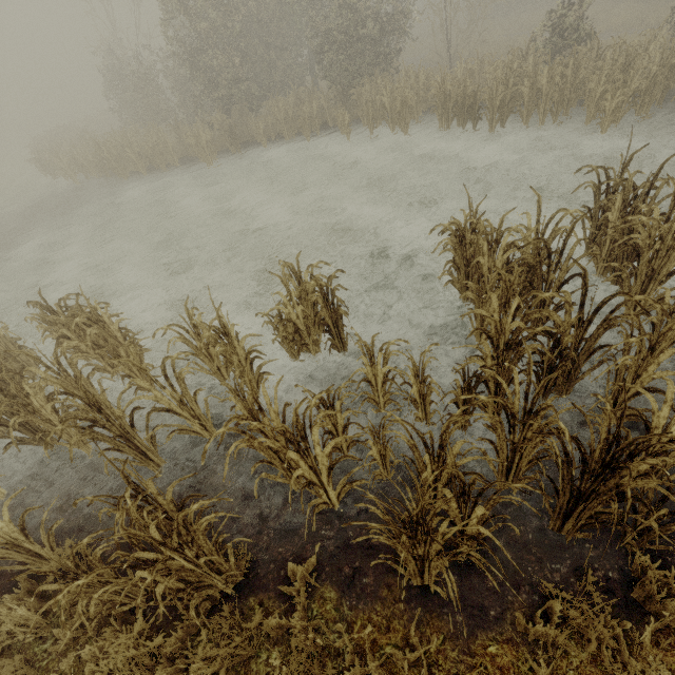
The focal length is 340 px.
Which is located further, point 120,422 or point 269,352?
point 269,352

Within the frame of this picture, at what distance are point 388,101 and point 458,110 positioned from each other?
283 centimetres

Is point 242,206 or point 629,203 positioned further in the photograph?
point 242,206

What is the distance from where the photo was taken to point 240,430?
319 centimetres

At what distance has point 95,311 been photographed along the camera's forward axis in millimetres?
5848

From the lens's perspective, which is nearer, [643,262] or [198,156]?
[643,262]

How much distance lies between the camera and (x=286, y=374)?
589cm

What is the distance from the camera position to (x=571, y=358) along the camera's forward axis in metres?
3.89

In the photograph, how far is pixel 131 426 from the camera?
453cm

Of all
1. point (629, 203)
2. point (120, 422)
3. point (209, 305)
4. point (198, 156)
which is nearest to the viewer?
point (120, 422)

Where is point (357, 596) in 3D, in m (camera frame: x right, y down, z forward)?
(0.20, 2.60, 3.39)

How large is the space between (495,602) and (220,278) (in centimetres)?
836

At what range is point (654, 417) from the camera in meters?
3.02

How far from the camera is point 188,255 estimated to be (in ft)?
34.1

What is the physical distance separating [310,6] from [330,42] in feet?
10.6

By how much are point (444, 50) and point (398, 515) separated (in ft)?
107

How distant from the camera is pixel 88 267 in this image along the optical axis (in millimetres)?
11383

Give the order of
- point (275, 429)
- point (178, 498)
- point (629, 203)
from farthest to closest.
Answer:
point (629, 203)
point (178, 498)
point (275, 429)

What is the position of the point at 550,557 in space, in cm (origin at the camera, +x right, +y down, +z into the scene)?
(207, 215, 329)

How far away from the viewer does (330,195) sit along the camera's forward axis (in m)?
11.3

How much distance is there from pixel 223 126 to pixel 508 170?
46.6 feet

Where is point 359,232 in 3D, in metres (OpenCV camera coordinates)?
(0.58, -2.82, 9.07)
